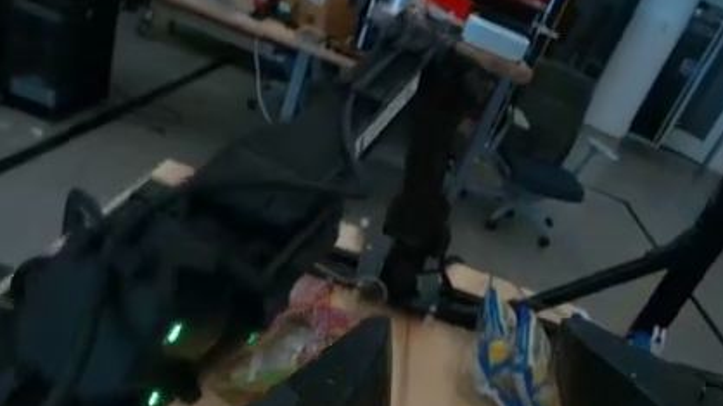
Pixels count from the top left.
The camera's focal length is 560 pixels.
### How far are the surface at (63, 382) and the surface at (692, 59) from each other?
~20.9 ft

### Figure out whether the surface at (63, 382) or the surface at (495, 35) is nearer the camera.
the surface at (63, 382)

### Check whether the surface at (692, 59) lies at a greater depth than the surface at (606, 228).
yes

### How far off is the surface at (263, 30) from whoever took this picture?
~9.3 ft

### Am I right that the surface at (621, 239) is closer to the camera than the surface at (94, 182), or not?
no

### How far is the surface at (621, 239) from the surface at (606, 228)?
~0.5 ft

